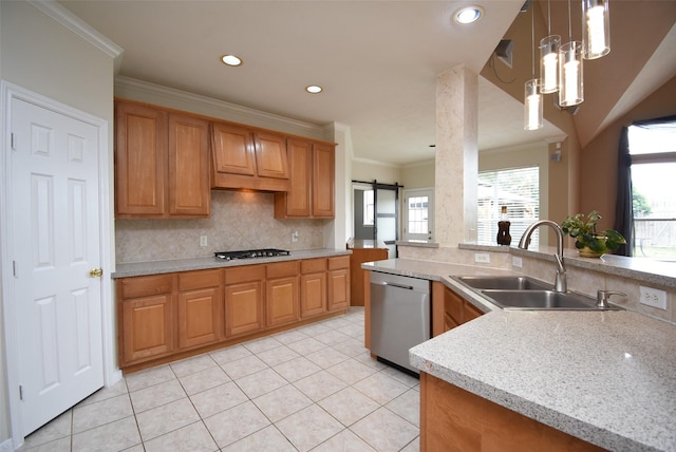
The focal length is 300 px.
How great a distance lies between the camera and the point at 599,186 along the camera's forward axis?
4613mm

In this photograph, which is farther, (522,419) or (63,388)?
(63,388)

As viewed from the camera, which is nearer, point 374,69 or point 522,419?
point 522,419

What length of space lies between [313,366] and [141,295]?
1620mm

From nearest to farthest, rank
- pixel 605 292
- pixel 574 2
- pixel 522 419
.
1. pixel 522 419
2. pixel 605 292
3. pixel 574 2

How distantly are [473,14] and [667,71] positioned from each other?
141 inches

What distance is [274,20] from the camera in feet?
6.84

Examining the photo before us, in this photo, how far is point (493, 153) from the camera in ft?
18.9

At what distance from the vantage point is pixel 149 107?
2.76m

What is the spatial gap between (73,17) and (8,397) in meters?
2.41

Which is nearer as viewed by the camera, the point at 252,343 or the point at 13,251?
the point at 13,251

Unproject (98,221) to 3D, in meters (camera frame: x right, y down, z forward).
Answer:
(-1.85, -0.04, 2.28)

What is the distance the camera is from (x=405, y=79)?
2938 mm

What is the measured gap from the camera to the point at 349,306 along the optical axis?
14.2 feet

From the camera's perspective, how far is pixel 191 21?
2092 millimetres

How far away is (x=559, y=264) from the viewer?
5.51 feet

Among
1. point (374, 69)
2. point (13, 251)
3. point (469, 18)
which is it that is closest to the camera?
point (13, 251)

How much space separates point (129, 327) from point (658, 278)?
336 cm

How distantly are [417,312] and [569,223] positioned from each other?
1.19 m

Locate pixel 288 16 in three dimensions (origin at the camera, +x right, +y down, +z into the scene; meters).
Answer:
(-0.34, -1.45, 2.04)

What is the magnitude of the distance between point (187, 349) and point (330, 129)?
3262 millimetres

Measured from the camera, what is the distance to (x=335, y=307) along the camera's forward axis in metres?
3.95

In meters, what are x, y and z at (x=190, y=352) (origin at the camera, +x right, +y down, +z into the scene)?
(-1.43, 1.22, 2.86)
